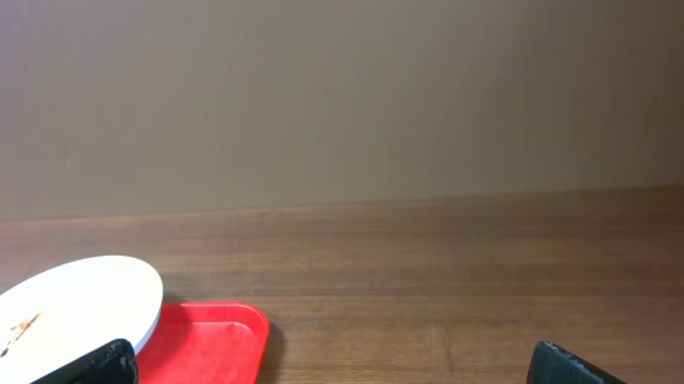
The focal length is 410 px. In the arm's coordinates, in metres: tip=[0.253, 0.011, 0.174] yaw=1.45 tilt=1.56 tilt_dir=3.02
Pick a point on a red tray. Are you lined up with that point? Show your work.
Red tray: pixel (200, 355)
Where the gripper would land if lowered vertically: below the picture
Error right in the picture ≈ -0.130 m
Error up in the picture ≈ 0.194 m
Picture right, in the arm's axes = (cos(yaw), sin(yaw)) = (cos(1.45), sin(1.45)) = (0.121, 0.993)
Picture up, in the arm's axes = (-sin(yaw), cos(yaw)) = (-0.993, 0.121)
Move = error right × picture right + error up × picture up = -0.130 × (0.121, 0.993) + 0.194 × (-0.993, 0.121) = (-0.208, -0.106) m
New position = tip + move = (0.253, 0.011) + (-0.208, -0.106) = (0.045, -0.095) m
Distance to move = √((-0.208)² + (-0.106)²) = 0.233 m
Lined up (within 0.02 m)? 0.233 ≥ 0.02, so no
